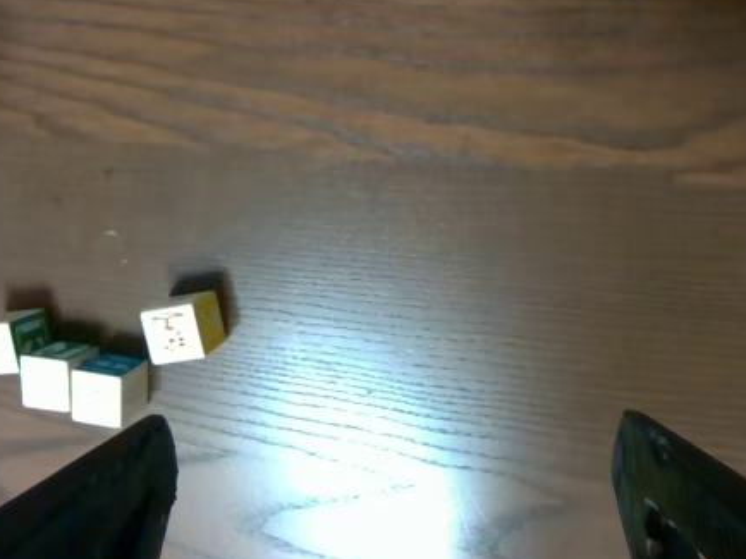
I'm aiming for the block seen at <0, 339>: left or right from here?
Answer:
Going by the photo, left.
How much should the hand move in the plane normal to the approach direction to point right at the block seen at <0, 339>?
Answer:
Go 21.5 centimetres left and 9.9 centimetres down.
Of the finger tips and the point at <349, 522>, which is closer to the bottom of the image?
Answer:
The point at <349, 522> is closer to the bottom edge than the finger tips.
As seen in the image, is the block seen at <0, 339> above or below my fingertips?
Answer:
In the image, the block seen at <0, 339> is above the fingertips.
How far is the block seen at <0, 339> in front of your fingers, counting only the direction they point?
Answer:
Still 18.8 centimetres.
